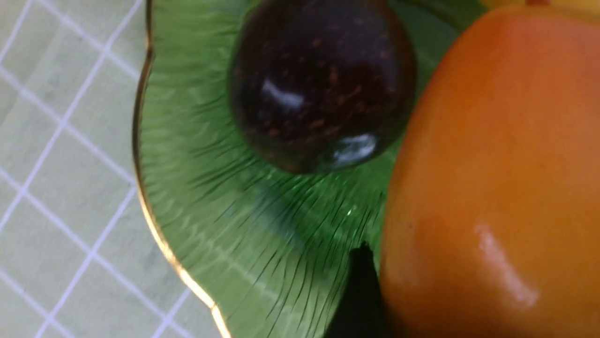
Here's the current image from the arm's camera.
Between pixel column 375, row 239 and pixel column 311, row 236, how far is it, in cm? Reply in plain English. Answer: A string stretched from pixel column 311, row 236 to pixel column 375, row 239 would measure 2.8 centimetres.
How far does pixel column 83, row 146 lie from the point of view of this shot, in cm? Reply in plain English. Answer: The estimated depth of pixel column 83, row 146 from the camera is 20.8 centimetres.
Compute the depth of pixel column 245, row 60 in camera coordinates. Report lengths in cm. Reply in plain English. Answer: In camera coordinates, pixel column 245, row 60 has a depth of 13.9 centimetres.
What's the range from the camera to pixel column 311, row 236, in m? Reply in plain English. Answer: Looking through the camera, pixel column 311, row 236 is about 0.189 metres away.
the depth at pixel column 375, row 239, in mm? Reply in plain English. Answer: In camera coordinates, pixel column 375, row 239 has a depth of 185 millimetres.
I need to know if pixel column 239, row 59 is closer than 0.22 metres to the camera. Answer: Yes.
